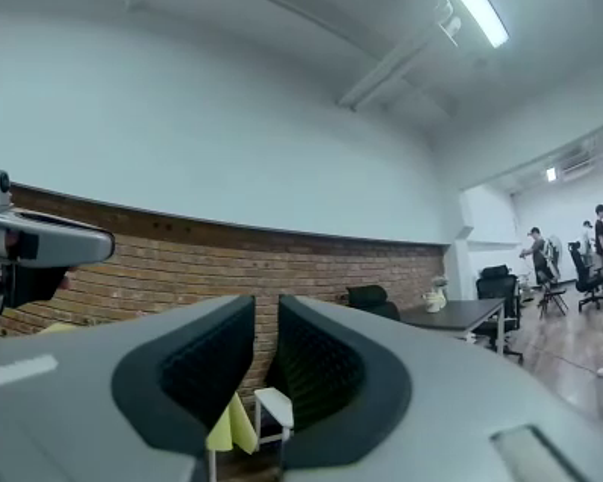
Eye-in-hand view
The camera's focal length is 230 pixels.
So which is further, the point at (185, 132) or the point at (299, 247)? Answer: The farther one is the point at (299, 247).
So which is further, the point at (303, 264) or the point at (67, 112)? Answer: The farther one is the point at (303, 264).
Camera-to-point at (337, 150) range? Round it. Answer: Estimated at 187 centimeters.
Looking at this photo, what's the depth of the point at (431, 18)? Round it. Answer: Its depth is about 106 centimeters.
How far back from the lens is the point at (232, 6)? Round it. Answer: Maybe 116 centimeters.
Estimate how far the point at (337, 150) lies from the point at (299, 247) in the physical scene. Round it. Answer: Just about 90 centimeters.
